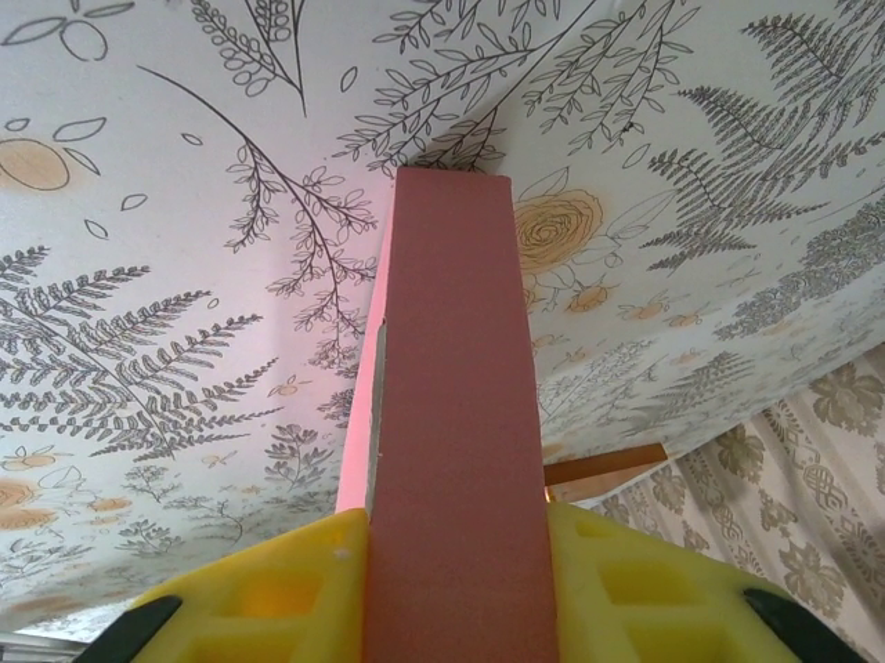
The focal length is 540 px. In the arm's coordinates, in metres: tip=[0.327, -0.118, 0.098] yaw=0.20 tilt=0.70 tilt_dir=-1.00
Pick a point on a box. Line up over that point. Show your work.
Box: pixel (451, 415)
Where the gripper would land: (350, 183)
Offset right in the picture ≈ 0.004 m
Offset up in the picture ≈ 0.014 m (measured parallel to the ground, though from here the point appears below the landing spot)
Picture right, in the arm's axes = (cos(yaw), sin(yaw)) = (cos(0.20), sin(0.20)) = (0.980, 0.199)
Picture up, in the arm's axes = (-sin(yaw), cos(yaw)) = (-0.199, 0.980)
Move = offset right × picture right + offset up × picture up = 0.004 × (0.980, 0.199) + 0.014 × (-0.199, 0.980) = (0.001, 0.015) m
New position = tip + move = (0.327, -0.118) + (0.001, 0.015) = (0.328, -0.103) m
Length of the move = √(0.001² + 0.015²) = 0.015 m
Lined up before the move (within 0.02 m)? 0.015 < 0.02, so yes
